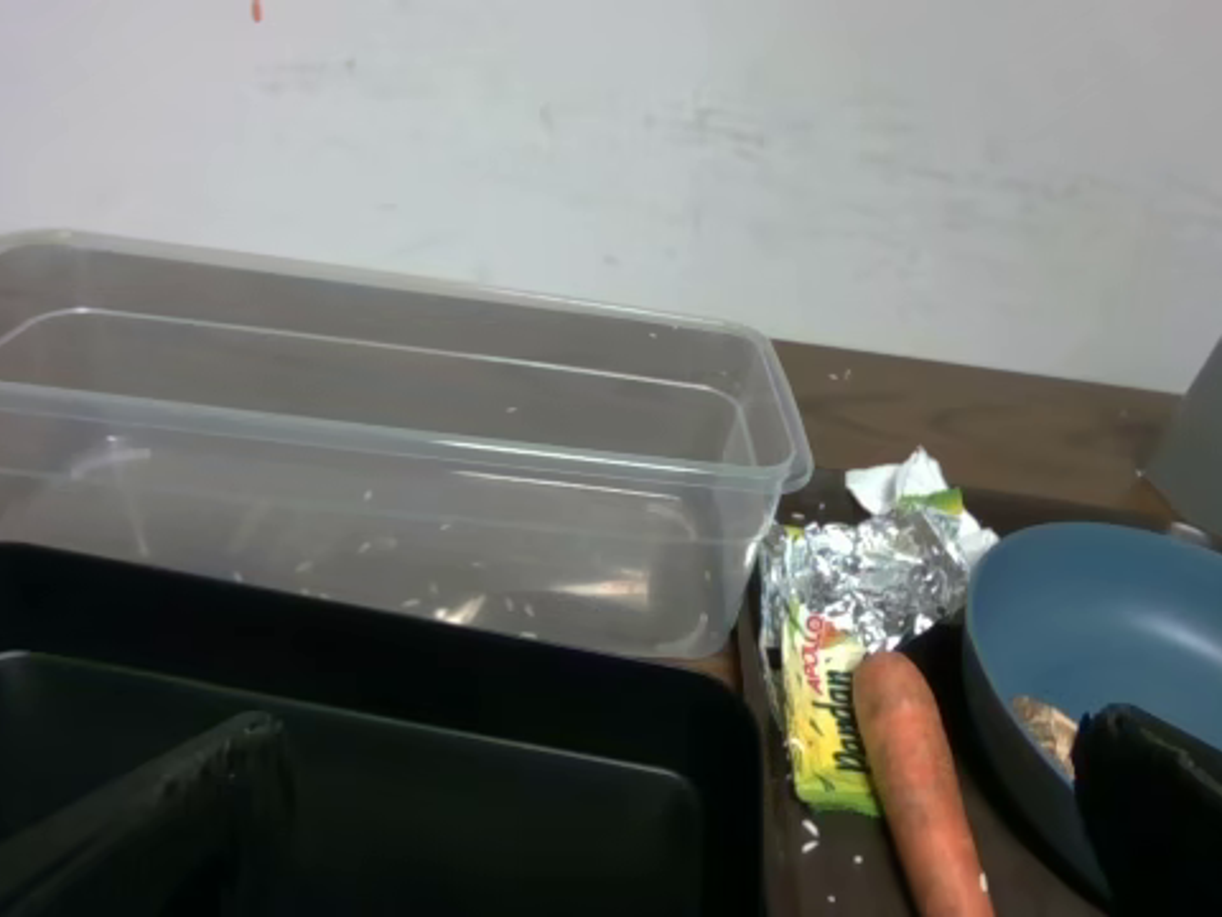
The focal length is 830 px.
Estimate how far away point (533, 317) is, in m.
0.380
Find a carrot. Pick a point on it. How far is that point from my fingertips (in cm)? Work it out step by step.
Where the fingertips would meet: at (680, 753), depth ~ 9.5 cm
Carrot: at (899, 724), depth ~ 29.1 cm
Ahead = object depth - fingertip depth = 29.1 - 9.5 = 19.6 cm
Right of the fingertips ~ 7.6 cm
Down from the fingertips ~ 6.0 cm
Distance = sqrt(ahead**2 + right**2 + down**2) = sqrt(19.6**2 + 7.6**2 + 6.0**2) = 21.9 cm
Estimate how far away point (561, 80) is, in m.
0.532
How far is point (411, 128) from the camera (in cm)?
54.1
